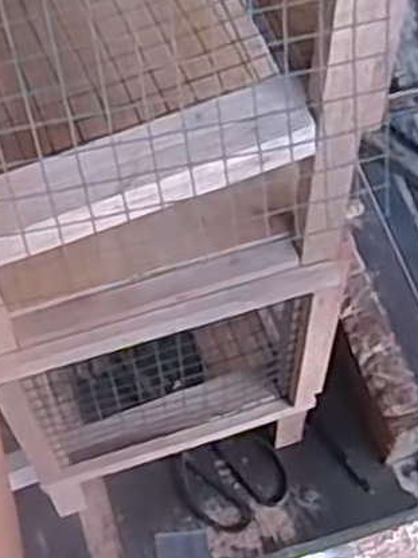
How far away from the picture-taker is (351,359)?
0.832 m

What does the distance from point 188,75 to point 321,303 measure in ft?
0.539

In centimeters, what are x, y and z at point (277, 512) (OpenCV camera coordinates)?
(5.9, 20.4, 79.7)

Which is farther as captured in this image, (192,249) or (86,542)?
(86,542)

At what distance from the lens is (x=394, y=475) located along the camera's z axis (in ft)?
2.674

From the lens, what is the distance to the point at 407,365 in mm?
813

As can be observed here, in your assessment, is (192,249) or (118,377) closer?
(192,249)

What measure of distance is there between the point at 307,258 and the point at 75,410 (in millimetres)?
354

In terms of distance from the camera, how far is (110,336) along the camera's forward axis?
1.796 feet

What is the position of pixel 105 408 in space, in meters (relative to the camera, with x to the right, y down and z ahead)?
(-0.093, 0.117, 0.841)

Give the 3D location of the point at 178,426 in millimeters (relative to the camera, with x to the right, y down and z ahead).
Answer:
(-24, 113, 705)

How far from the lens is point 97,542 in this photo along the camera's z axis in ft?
2.585

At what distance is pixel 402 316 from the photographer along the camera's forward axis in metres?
0.841

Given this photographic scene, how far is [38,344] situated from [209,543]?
1.054ft

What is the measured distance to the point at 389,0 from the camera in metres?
0.392

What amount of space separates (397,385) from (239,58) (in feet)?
1.267

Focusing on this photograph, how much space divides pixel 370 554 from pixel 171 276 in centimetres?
99.1

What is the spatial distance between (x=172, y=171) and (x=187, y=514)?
0.457 m

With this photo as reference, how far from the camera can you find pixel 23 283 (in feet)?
1.747

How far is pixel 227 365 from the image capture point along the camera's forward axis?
0.781m
